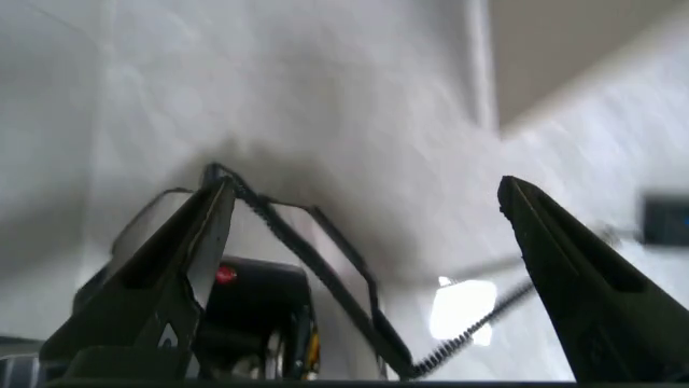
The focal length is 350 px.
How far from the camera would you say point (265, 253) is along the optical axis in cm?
51.6

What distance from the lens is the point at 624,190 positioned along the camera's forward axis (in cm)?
68.2

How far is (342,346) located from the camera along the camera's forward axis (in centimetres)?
52.6

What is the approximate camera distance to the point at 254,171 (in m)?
0.777

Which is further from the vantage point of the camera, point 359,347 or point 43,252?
point 43,252

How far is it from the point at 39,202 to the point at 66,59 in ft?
0.999

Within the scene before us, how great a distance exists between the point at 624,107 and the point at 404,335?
63.0cm

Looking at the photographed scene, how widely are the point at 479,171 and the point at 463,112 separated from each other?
125 mm

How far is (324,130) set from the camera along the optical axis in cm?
75.7

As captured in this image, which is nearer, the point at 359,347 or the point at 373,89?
the point at 359,347

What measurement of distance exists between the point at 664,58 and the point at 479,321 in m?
0.629

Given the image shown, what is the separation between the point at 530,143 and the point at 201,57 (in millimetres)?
732

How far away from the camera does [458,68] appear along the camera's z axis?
0.724 meters

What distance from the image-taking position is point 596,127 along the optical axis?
2.262 ft

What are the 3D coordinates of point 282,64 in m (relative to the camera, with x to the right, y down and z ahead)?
(-0.136, -0.280, 0.776)

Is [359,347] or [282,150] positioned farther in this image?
[282,150]

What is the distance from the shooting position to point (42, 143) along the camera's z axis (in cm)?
71.9

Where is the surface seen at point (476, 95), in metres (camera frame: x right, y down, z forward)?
(0.267, -0.195, 0.718)

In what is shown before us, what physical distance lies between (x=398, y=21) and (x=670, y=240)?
666mm

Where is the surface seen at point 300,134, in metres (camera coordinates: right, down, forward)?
(-0.095, -0.124, 0.764)

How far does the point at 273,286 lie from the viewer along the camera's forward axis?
531 millimetres
